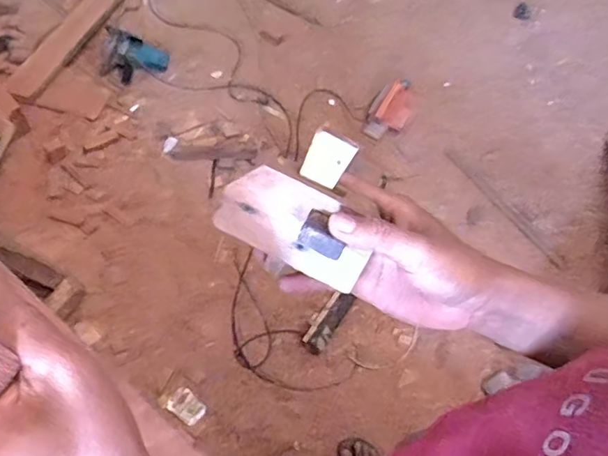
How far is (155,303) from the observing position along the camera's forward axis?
5.888ft

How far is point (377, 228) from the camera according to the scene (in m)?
0.34

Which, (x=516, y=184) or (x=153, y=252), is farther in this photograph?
(x=516, y=184)

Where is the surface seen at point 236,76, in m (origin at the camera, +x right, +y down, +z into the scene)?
(-0.273, -0.614, 2.220)

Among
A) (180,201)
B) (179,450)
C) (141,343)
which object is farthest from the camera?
(180,201)

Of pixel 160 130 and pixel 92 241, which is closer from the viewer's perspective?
pixel 92 241

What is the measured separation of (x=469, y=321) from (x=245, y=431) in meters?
1.32

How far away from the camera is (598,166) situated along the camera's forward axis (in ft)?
7.14

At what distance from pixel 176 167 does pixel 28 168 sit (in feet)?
1.61

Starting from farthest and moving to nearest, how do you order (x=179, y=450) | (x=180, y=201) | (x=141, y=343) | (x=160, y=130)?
(x=160, y=130), (x=180, y=201), (x=141, y=343), (x=179, y=450)

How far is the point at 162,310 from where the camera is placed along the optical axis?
1.80 metres

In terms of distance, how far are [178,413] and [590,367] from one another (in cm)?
141.1

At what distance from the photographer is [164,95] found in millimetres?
2182

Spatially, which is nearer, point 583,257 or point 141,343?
point 141,343

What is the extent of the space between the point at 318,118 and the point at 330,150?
1.79 m

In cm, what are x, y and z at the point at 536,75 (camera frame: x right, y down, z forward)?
(104.2, -68.3, 247.4)

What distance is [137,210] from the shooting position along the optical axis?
1.91 meters

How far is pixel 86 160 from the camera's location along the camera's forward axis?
1.95 meters

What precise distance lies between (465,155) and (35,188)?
1.58 m

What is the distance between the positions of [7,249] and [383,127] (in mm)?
1381

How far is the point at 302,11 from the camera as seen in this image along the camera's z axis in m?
2.48

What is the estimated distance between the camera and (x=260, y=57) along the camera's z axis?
220.3cm

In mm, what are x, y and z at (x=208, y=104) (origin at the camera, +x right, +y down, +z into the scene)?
(-383, -498, 2205)
